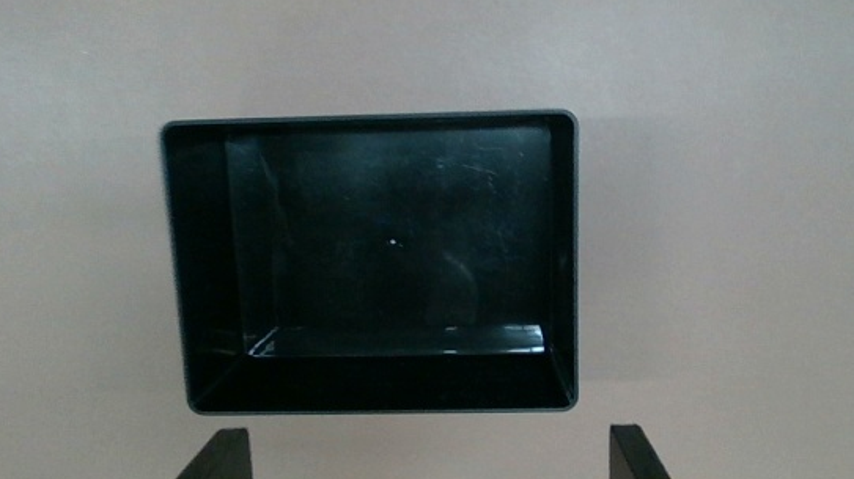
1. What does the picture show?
An empty black rectangular container sits on a plain pale surface, with two dark gripper fingertips at the bottom edge.
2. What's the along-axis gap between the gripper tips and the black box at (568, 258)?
about 13.1 inches
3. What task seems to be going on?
Possibly reaching for a container
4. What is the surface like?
A plain, pale greyish-pink surface
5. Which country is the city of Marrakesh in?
Marrakesh is in Morocco.
